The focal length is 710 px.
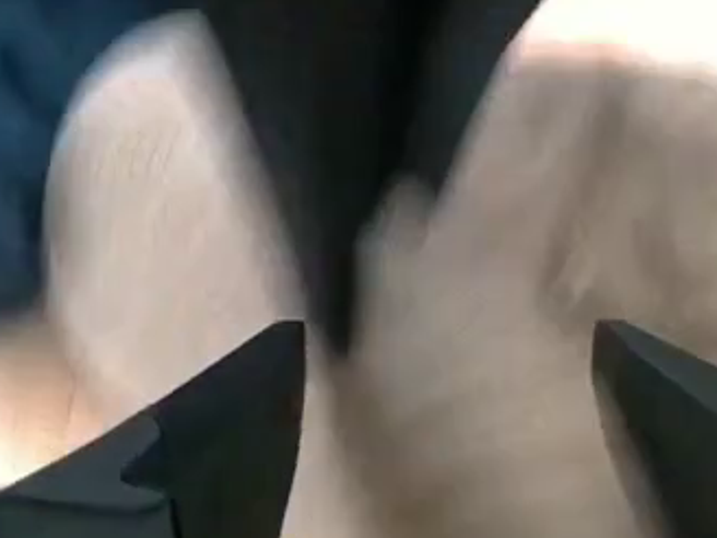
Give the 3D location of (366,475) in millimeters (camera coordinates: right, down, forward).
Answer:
(2, 50, 175)

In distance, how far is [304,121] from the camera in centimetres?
10.6

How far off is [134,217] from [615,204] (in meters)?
0.152

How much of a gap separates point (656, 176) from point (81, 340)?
0.622ft

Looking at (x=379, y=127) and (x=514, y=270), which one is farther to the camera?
(x=514, y=270)

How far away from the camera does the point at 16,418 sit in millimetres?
174

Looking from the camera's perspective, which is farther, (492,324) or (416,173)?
(492,324)

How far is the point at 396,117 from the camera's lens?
109 mm

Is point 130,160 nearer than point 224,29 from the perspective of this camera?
No

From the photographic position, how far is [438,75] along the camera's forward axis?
0.352 ft

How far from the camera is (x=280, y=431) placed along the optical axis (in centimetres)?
9.2

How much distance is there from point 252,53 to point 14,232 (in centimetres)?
9.7

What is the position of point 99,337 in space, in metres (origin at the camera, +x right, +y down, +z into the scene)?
(-0.067, 0.018, 0.188)

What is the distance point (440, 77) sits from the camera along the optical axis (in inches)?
4.23

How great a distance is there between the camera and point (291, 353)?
97mm

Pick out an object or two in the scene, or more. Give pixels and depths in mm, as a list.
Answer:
- tan cloth [643,208]: 231 mm

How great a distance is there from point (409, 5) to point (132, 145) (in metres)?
0.135

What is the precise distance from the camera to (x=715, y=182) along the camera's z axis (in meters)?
0.242
